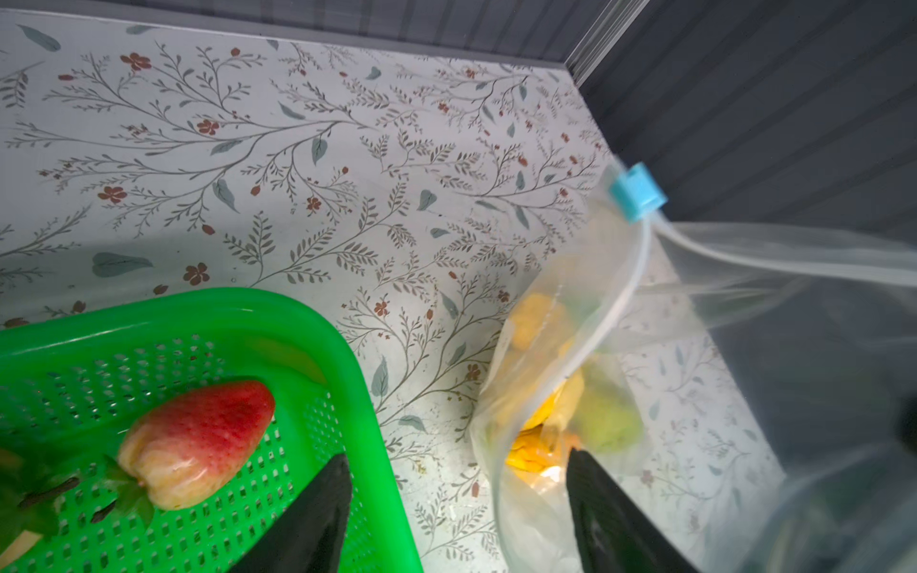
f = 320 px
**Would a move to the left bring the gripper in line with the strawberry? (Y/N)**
Y

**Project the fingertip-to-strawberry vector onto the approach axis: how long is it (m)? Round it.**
0.06 metres forward.

